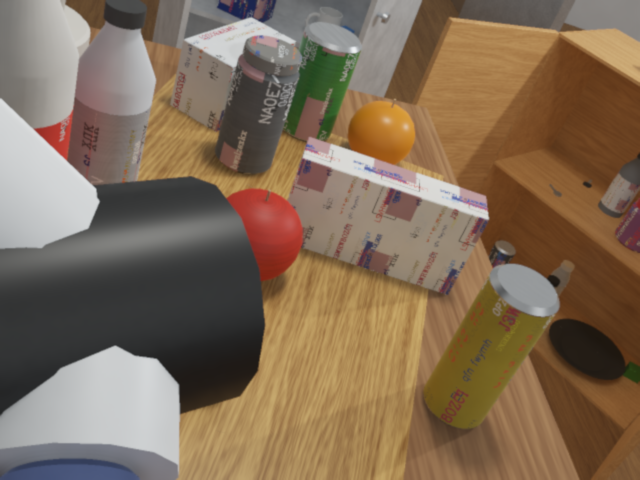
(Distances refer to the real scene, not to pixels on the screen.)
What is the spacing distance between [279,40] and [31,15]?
1.094 ft

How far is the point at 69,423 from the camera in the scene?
0.25 m

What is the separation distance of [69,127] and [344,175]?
0.24 metres

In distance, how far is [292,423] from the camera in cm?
54.1

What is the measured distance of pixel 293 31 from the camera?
2.14 m

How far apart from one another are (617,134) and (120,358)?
1.70 metres

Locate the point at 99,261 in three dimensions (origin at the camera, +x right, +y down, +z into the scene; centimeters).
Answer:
(-8.2, 0.8, 27.7)

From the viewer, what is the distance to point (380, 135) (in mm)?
821

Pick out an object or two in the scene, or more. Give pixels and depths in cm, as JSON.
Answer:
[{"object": "box", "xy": [385, 216], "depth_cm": 67.4}, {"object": "jar", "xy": [258, 104], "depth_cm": 71.9}]

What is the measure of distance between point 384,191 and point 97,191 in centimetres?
38.0

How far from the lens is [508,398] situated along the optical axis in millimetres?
631

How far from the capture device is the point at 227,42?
32.15 inches

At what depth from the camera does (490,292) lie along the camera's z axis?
1.714 ft

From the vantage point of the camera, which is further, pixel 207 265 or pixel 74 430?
pixel 207 265

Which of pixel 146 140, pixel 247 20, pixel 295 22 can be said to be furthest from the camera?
pixel 295 22

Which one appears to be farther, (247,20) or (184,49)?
(247,20)

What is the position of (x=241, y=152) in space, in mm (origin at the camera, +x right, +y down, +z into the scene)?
(-79, -88, 752)

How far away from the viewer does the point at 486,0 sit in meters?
2.81
